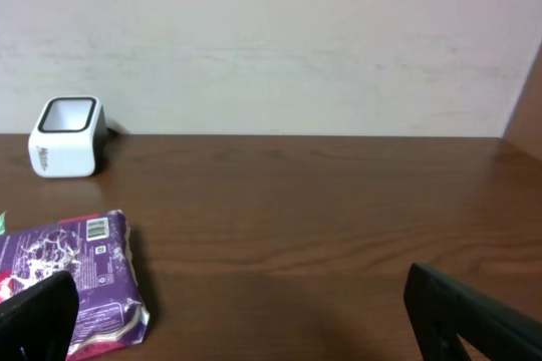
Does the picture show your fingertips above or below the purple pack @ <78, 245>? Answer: Below
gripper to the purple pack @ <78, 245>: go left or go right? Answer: Left
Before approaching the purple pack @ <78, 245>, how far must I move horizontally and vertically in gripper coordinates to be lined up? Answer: Left by 0.129 meters; down by 0.089 meters
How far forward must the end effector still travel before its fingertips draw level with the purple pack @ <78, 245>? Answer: About 0.147 meters
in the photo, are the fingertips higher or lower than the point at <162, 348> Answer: Higher
